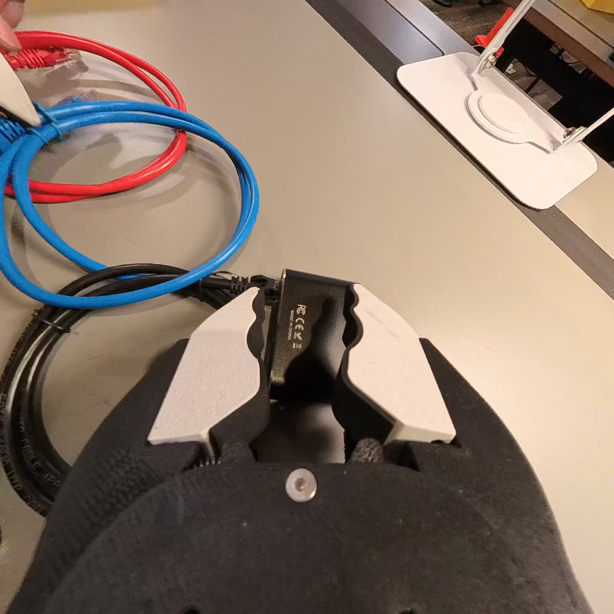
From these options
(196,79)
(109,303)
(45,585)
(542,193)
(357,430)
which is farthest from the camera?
(542,193)

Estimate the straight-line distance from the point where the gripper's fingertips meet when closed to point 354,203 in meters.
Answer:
0.113

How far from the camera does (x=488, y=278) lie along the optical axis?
0.702 ft

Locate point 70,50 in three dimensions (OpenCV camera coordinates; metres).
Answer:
(-0.189, -0.205, 0.206)

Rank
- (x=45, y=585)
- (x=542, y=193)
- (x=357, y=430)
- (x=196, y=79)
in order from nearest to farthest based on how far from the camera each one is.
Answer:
(x=45, y=585)
(x=357, y=430)
(x=196, y=79)
(x=542, y=193)

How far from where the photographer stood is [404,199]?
8.99 inches

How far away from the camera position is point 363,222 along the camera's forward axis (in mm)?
210

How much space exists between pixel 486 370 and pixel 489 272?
85 millimetres

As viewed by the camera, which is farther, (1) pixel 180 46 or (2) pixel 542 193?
(2) pixel 542 193

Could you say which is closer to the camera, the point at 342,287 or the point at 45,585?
the point at 45,585

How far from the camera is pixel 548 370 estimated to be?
19.2cm

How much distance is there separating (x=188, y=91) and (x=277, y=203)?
0.135 meters

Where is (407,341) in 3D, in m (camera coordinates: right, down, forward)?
(0.036, 0.012, 0.091)

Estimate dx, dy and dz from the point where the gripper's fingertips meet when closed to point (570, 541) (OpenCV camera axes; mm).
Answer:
(156, 147, 7)

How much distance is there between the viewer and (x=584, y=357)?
203 mm

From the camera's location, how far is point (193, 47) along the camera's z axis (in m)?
0.246

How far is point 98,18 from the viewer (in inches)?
9.26

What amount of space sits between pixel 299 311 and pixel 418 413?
0.089 meters

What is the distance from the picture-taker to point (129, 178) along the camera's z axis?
172mm

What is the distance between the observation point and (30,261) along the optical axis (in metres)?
0.150

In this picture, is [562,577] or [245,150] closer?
[562,577]

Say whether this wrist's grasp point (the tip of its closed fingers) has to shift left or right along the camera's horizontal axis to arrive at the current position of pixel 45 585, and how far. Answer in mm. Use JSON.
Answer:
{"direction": "left", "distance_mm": 41}

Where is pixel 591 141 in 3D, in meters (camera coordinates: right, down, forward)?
(1.221, -0.710, 1.105)

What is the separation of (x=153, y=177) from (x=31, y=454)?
170 millimetres

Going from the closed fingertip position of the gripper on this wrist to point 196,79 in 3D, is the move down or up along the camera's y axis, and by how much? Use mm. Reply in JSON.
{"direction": "up", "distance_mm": 195}

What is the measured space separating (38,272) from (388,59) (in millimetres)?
404

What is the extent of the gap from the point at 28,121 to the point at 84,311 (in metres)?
0.113
